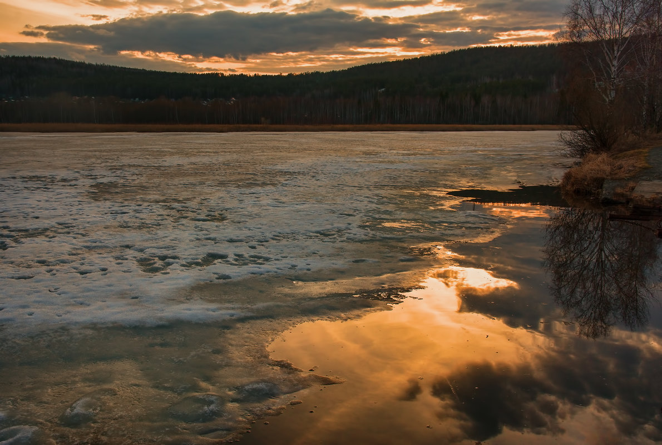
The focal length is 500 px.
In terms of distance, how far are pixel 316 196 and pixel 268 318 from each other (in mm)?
7409

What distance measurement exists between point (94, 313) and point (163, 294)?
77 centimetres

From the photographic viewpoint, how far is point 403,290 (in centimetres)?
591

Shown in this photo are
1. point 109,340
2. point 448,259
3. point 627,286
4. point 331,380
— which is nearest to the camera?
point 331,380

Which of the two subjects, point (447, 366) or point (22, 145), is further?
point (22, 145)

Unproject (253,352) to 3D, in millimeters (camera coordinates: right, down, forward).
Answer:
(-672, 1128, 4371)

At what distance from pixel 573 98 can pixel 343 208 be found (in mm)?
11398

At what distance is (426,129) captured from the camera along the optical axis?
6462 cm

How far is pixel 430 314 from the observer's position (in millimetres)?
5148

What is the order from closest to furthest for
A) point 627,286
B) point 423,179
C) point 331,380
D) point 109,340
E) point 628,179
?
1. point 331,380
2. point 109,340
3. point 627,286
4. point 628,179
5. point 423,179

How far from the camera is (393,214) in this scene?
10.2 m

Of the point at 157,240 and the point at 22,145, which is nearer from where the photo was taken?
the point at 157,240

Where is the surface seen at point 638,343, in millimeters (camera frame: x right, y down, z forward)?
(2699, 1065, 4430)

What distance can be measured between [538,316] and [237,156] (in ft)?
66.8

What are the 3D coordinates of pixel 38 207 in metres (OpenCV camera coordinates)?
(-6.20, -0.32, 10.70)

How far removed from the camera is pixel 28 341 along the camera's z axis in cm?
450

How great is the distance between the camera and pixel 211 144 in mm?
32719

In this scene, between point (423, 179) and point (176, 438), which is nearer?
point (176, 438)

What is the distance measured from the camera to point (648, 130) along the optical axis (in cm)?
2030

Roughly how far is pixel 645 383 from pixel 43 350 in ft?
15.9

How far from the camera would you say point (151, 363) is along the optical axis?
4.12 meters

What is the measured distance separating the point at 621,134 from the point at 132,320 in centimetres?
1727

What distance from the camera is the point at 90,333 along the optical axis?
15.4 feet
